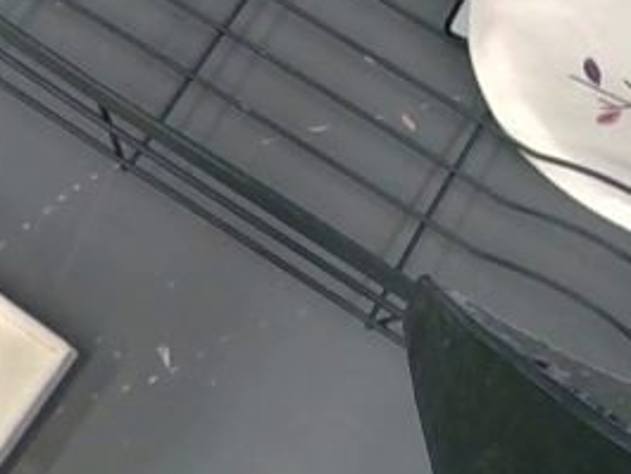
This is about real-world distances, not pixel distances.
The segment joining the point at (436, 396) and the point at (570, 444) has a length of 0.04 meters.
Of the two, the point at (522, 220) and the point at (570, 444), the one nearest the camera is the point at (570, 444).
The point at (436, 396) is at a depth of 0.14 meters.
A straight line from the point at (267, 156) to the point at (382, 334) would be 0.09 meters long.
